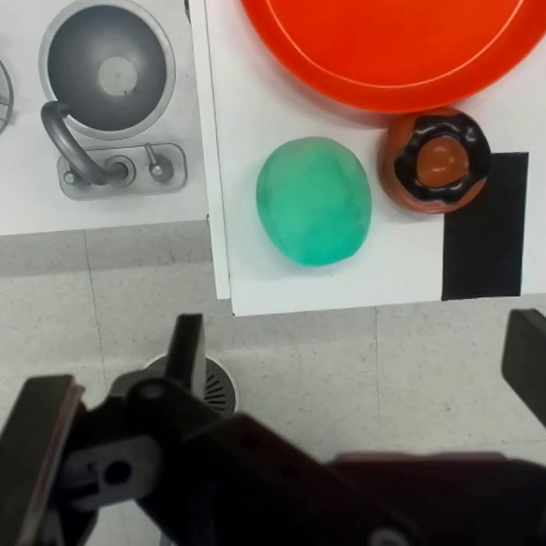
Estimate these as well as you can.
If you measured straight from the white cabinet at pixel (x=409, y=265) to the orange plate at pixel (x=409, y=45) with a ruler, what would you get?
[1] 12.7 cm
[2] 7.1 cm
1
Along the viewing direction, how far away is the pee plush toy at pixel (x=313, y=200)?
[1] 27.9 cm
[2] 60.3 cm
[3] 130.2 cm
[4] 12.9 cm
1
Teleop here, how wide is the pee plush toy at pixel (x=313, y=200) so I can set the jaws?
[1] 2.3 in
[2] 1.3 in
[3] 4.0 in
1
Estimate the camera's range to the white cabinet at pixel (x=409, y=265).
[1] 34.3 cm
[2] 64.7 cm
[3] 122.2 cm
1
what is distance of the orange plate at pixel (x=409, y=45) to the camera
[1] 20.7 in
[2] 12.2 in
2
